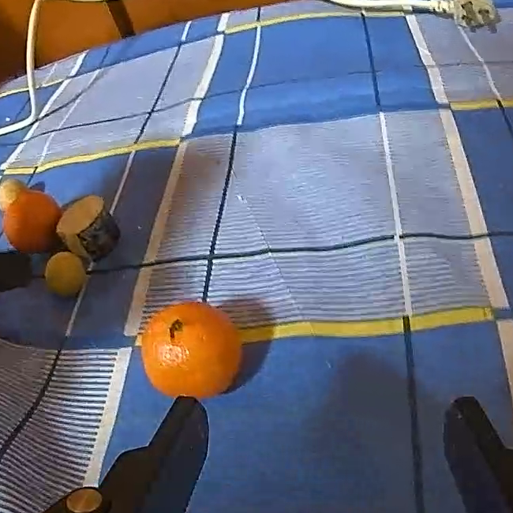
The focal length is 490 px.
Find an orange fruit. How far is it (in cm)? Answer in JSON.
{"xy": [192, 349], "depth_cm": 17.4}
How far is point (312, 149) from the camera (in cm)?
28.1
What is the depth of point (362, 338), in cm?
20.1
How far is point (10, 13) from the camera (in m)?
0.423
